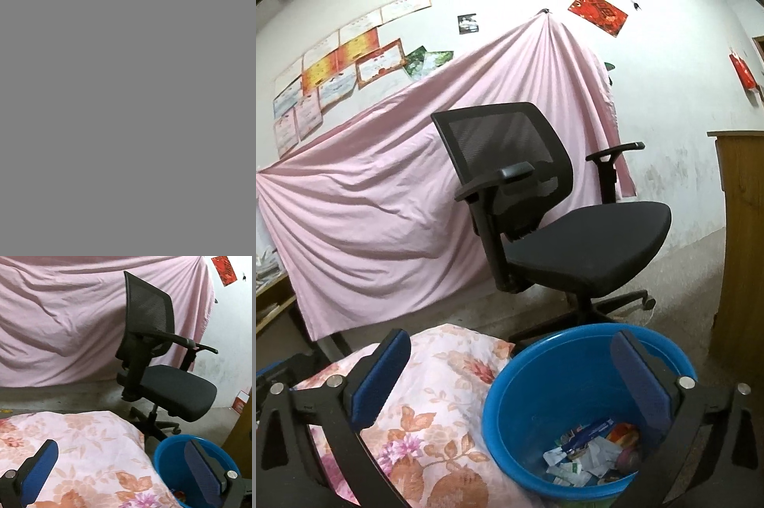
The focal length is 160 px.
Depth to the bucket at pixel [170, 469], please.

438 mm

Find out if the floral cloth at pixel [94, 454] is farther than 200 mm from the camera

yes

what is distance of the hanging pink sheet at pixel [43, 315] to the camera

799 mm

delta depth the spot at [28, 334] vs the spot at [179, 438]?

376 mm

